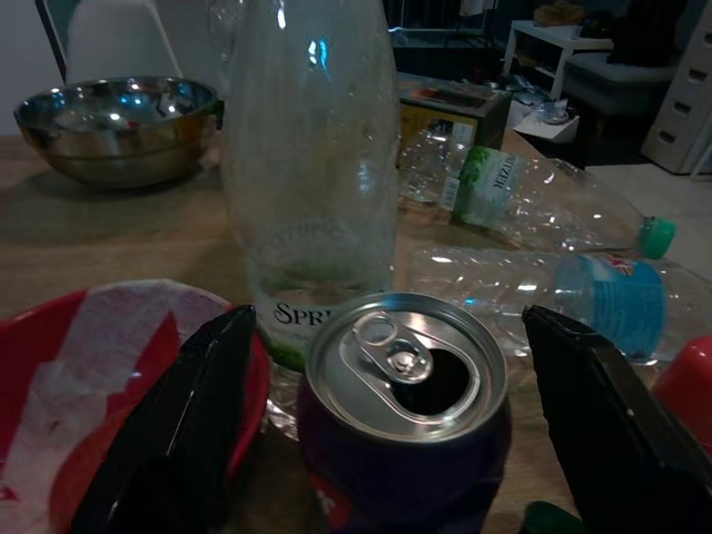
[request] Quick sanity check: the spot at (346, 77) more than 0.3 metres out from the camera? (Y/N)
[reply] N.
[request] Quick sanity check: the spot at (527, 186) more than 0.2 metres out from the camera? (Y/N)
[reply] Y.
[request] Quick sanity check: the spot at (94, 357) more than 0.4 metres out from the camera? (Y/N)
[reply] N.
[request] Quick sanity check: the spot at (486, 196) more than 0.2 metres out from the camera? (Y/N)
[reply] Y.
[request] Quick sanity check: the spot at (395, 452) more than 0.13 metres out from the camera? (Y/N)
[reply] N.
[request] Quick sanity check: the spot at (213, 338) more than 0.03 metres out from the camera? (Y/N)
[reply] Y.
